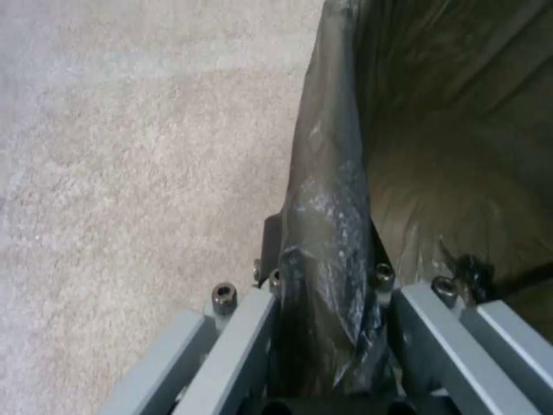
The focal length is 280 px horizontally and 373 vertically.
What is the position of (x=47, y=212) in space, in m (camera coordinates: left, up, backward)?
(0.278, -0.001, -0.338)

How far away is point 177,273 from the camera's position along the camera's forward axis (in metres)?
0.322

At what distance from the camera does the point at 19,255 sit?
1.070 ft

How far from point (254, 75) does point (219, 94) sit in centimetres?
5.5

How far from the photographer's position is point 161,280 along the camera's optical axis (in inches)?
12.63

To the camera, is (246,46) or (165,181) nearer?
(165,181)

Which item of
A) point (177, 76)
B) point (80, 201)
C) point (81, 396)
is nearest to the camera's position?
point (81, 396)

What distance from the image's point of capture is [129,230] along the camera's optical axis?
334 mm

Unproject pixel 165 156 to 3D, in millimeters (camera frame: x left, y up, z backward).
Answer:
(142, 53, -360)

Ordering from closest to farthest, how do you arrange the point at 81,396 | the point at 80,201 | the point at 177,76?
the point at 81,396 → the point at 80,201 → the point at 177,76

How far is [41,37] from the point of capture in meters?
0.421

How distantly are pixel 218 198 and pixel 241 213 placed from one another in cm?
3.2

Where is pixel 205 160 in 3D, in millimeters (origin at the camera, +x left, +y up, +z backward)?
(91, 49, -361)

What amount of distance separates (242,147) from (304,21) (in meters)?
0.197

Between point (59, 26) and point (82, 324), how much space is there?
0.352 metres

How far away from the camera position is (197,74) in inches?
15.82

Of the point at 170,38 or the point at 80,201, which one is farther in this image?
the point at 170,38

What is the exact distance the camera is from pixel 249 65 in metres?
0.412

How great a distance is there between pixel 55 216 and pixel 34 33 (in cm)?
24.7

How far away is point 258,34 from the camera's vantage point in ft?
1.412

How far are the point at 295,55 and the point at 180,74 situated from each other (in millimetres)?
170

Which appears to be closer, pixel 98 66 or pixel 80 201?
pixel 80 201

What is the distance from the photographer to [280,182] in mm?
357
